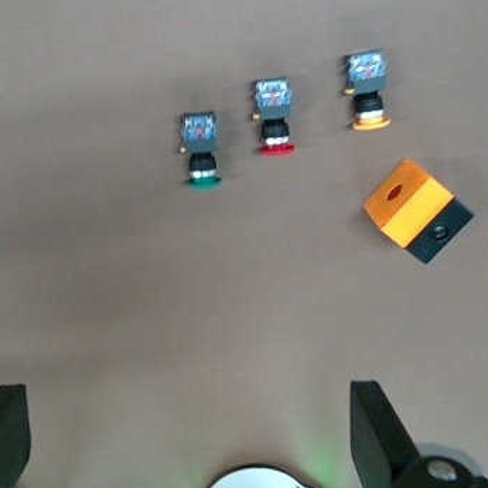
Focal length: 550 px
Is the orange block small enough across to fit a 20cm opening?
yes
How far back from the lens is the orange block?
It's about 53.8cm away.
